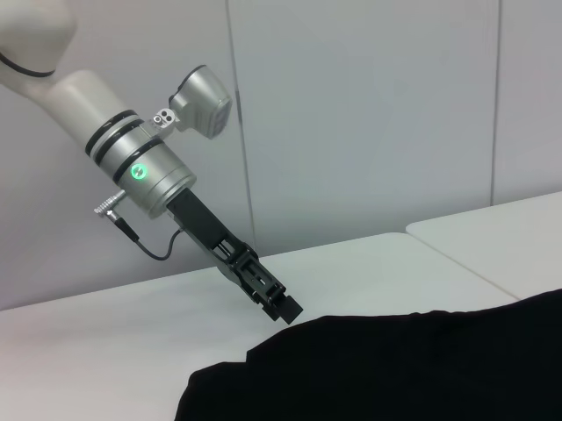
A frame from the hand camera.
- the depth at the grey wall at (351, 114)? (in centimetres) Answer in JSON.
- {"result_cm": 78.2}
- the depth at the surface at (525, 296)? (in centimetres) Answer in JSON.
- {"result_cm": 58.7}
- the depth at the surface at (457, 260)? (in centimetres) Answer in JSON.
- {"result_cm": 69.0}
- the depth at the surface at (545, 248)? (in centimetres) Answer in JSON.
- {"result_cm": 69.5}
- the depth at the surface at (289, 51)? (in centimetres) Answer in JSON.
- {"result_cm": 73.0}
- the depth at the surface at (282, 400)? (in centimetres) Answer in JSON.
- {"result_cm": 44.9}
